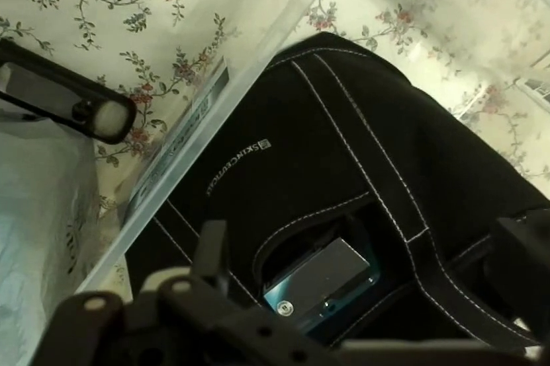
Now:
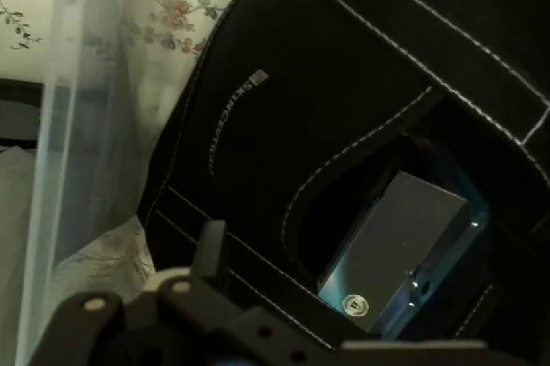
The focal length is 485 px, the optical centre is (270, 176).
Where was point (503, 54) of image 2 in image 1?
[412, 190]
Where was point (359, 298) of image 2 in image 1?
[289, 304]
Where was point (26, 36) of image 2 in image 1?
[89, 41]
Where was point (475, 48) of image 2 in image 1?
[399, 181]
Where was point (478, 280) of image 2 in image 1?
[354, 311]
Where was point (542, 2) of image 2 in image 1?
[439, 171]
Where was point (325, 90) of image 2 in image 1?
[306, 170]
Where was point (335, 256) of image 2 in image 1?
[280, 274]
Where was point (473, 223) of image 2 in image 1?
[370, 279]
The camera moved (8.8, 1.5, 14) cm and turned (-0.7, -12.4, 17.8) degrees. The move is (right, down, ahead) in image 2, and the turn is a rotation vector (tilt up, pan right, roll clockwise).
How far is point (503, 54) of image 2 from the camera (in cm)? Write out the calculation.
In image 1: (412, 190)
Lens distortion: small
Corrected for the turn = (412, 190) rotated by (0.7, 12.4, -17.8) degrees = (530, 120)
Parallax in y = 120 - 54 = 66 px
Pixels from centre = 120 - 176 = -56 px
Depth = (focal length * move down - pixels from centre * move ahead) / parallax = (485 * 1.5 - (-56) * 14) / 66 = (727.5 - (-784)) / 66 = 1511.5 / 66 = 22.9 cm
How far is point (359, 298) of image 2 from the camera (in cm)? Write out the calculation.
In image 1: (289, 304)
Lens distortion: small
Corrected for the turn = (289, 304) rotated by (0.7, 12.4, -17.8) degrees = (434, 274)
Parallax in x = 434 - 359 = 75 px
Pixels from centre = 434 - 270 = 164 px
Depth = (focal length * move right - pixels from centre * move ahead) / parallax = (485 * 8.8 - 164 * 14) / 75 = (4268 - 2296) / 75 = 1972 / 75 = 26.3 cm
